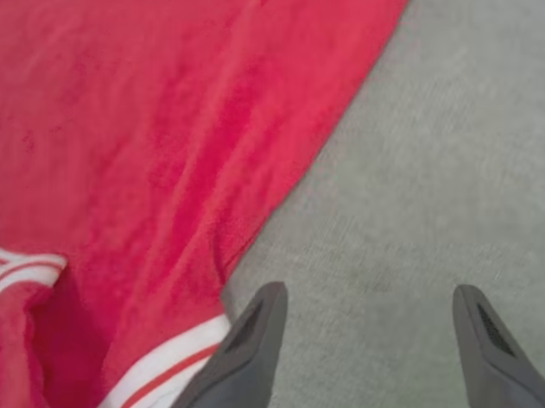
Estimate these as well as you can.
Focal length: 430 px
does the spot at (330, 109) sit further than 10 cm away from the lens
yep

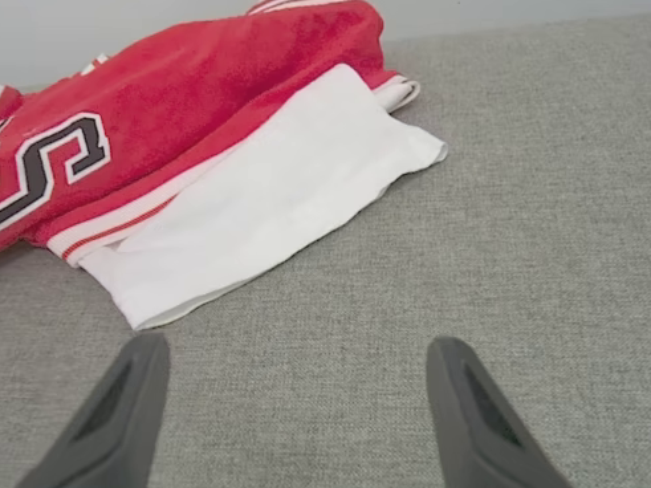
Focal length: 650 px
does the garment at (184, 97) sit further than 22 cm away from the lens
yep

